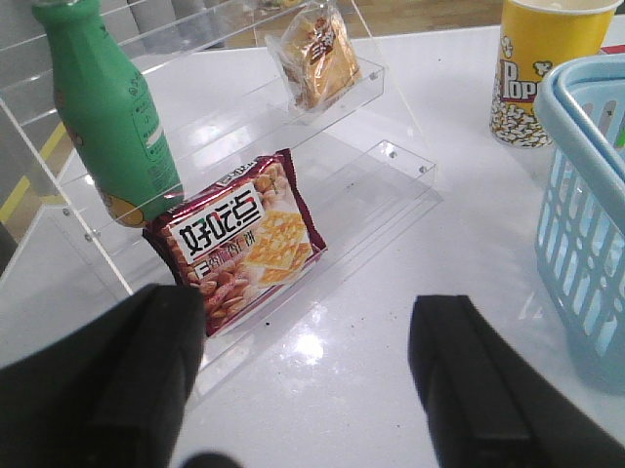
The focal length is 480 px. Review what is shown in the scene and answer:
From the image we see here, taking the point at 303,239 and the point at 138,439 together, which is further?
the point at 303,239

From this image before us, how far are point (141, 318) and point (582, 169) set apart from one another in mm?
299

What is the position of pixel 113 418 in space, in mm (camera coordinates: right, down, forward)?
(-30, 31, 72)

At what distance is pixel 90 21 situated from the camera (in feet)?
1.021

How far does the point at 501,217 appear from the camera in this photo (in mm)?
522

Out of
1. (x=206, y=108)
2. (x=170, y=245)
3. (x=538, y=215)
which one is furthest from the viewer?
(x=206, y=108)

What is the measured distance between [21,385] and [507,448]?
73 mm

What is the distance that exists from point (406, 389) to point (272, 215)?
7.22 inches

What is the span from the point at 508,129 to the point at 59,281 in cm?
54.9

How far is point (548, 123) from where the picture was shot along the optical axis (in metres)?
0.347

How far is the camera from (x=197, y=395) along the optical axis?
40.1 cm

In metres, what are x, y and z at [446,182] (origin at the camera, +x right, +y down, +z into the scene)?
(0.159, -0.035, 0.572)

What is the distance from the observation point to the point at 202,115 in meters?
0.734

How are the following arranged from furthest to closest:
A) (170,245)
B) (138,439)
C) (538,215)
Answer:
1. (538,215)
2. (170,245)
3. (138,439)

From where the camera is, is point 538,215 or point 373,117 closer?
point 538,215

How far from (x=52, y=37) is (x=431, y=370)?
32.1 cm

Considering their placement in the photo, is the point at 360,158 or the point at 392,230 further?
the point at 360,158

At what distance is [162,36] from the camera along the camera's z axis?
410 millimetres

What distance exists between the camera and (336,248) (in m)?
0.510

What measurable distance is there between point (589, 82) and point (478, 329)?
37.2 cm

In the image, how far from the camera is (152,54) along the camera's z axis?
0.410 m

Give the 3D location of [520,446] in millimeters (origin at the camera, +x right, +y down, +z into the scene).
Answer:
(30, 33, 69)

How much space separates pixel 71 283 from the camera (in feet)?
1.655
